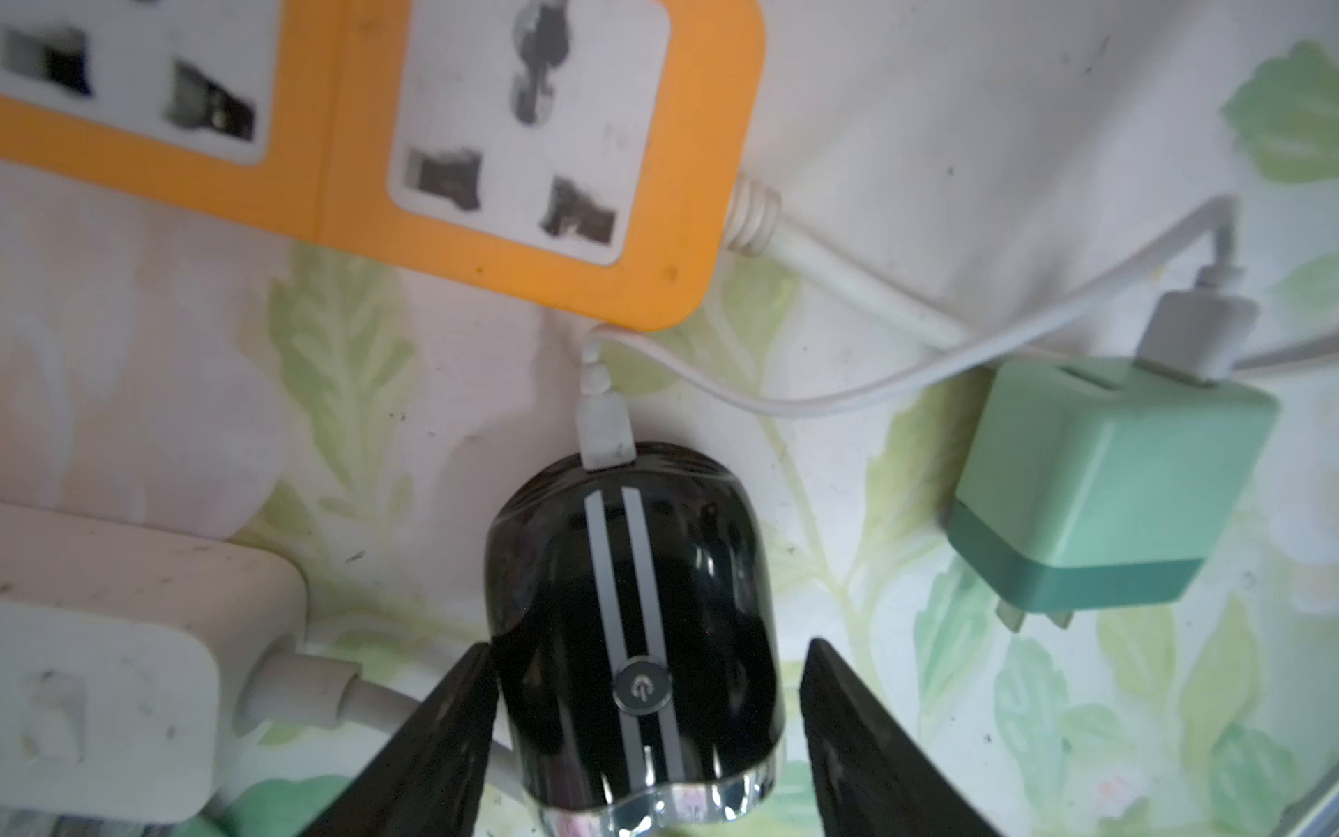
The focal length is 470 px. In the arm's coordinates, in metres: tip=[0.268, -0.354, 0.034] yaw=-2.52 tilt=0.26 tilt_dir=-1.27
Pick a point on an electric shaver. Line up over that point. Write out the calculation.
Electric shaver: at (630, 652)
Going straight down, the gripper lands at: (655, 670)
Error right in the picture ≈ -0.006 m
Error up in the picture ≈ 0.016 m
Picture right, in the arm's axes = (cos(yaw), sin(yaw)) = (cos(-2.52), sin(-2.52)) = (-0.813, -0.582)
Picture up, in the arm's axes = (-sin(yaw), cos(yaw)) = (0.582, -0.813)
Move = error right × picture right + error up × picture up = -0.006 × (-0.813, -0.582) + 0.016 × (0.582, -0.813) = (0.014, -0.010) m
Target = tip + move = (0.268, -0.354) + (0.014, -0.010) = (0.282, -0.364) m
Distance to move = √(0.014² + (-0.010)²) = 0.017 m
Lined up before the move (within 0.02 m)? 0.017 < 0.02, so yes
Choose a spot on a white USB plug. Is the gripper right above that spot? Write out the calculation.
White USB plug: at (604, 427)
Going straight down, the gripper lands at: (655, 670)
Error right in the picture ≈ -0.009 m
Error up in the picture ≈ 0.046 m
Picture right, in the arm's axes = (cos(yaw), sin(yaw)) = (cos(-2.52), sin(-2.52)) = (-0.813, -0.582)
Picture up, in the arm's axes = (-sin(yaw), cos(yaw)) = (0.582, -0.813)
Move = error right × picture right + error up × picture up = -0.009 × (-0.813, -0.582) + 0.046 × (0.582, -0.813) = (0.034, -0.032) m
Target = tip + move = (0.268, -0.354) + (0.034, -0.032) = (0.302, -0.386) m
Distance to move = √(0.034² + (-0.032)²) = 0.047 m
Lined up (within 0.02 m)? 0.047 ≥ 0.02, so no
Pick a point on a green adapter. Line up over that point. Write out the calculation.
Green adapter: at (1101, 478)
Going straight down, the gripper lands at: (655, 670)
Error right in the picture ≈ 0.085 m
Error up in the picture ≈ 0.038 m
Picture right, in the arm's axes = (cos(yaw), sin(yaw)) = (cos(-2.52), sin(-2.52)) = (-0.813, -0.582)
Picture up, in the arm's axes = (-sin(yaw), cos(yaw)) = (0.582, -0.813)
Move = error right × picture right + error up × picture up = 0.085 × (-0.813, -0.582) + 0.038 × (0.582, -0.813) = (-0.047, -0.080) m
Target = tip + move = (0.268, -0.354) + (-0.047, -0.080) = (0.221, -0.434) m
Distance to move = √((-0.047)² + (-0.080)²) = 0.093 m
Lined up before the move (within 0.02 m)? 0.093 ≥ 0.02, so no
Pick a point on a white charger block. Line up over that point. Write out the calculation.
White charger block: at (109, 688)
Going straight down, the gripper lands at: (655, 670)
Error right in the picture ≈ -0.097 m
Error up in the picture ≈ 0.008 m, ignoring height (the point only appears below the landing spot because of the viewpoint)
Picture right, in the arm's axes = (cos(yaw), sin(yaw)) = (cos(-2.52), sin(-2.52)) = (-0.813, -0.582)
Picture up, in the arm's axes = (-sin(yaw), cos(yaw)) = (0.582, -0.813)
Move = error right × picture right + error up × picture up = -0.097 × (-0.813, -0.582) + 0.008 × (0.582, -0.813) = (0.084, 0.050) m
Target = tip + move = (0.268, -0.354) + (0.084, 0.050) = (0.352, -0.304) m
Distance to move = √(0.084² + 0.050²) = 0.098 m
Lined up before the move (within 0.02 m)? 0.098 ≥ 0.02, so no
